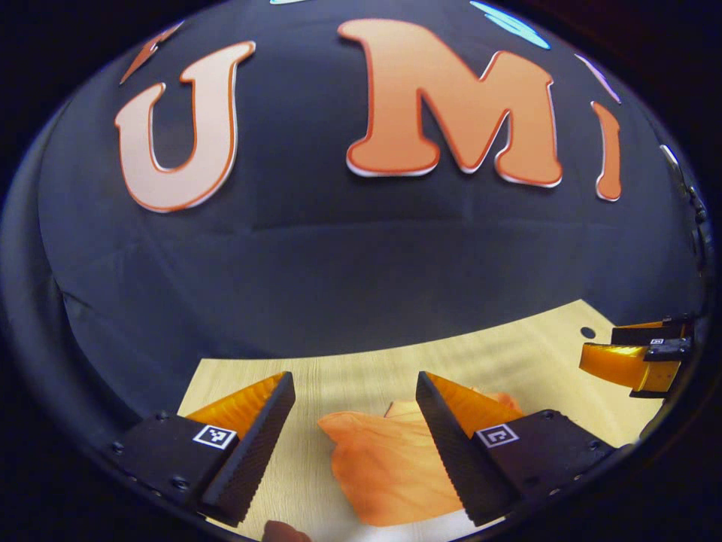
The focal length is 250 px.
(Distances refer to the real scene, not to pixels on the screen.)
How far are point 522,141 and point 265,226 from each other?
41.1 cm

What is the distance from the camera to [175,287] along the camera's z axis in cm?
32.2

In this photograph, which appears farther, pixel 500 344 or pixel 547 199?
pixel 500 344

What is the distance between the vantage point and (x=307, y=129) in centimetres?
23.3

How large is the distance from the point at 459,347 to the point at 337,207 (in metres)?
0.417

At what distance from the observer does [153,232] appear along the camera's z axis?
10.42 inches

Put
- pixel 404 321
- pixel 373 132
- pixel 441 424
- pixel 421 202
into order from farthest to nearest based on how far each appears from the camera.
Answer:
1. pixel 404 321
2. pixel 421 202
3. pixel 373 132
4. pixel 441 424

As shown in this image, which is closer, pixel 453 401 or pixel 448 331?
pixel 453 401

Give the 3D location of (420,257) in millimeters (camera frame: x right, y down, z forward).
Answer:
(92, -23, 366)

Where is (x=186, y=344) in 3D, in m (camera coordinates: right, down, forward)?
(-0.369, 0.175, 0.388)

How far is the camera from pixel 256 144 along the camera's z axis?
0.769 feet

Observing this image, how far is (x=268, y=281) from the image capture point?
352 mm

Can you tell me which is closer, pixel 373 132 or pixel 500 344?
pixel 373 132

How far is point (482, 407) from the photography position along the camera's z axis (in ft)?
0.292

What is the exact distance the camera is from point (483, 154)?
266 mm

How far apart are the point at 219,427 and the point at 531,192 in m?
0.486

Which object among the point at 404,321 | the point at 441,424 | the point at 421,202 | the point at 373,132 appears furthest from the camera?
the point at 404,321

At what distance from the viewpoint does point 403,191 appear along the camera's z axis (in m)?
0.299

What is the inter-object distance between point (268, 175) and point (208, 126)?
0.392ft

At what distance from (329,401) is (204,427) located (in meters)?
0.379

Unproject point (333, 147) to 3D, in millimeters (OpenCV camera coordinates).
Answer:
(-31, -168, 251)

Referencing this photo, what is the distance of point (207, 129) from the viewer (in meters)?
0.205

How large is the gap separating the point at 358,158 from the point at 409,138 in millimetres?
70
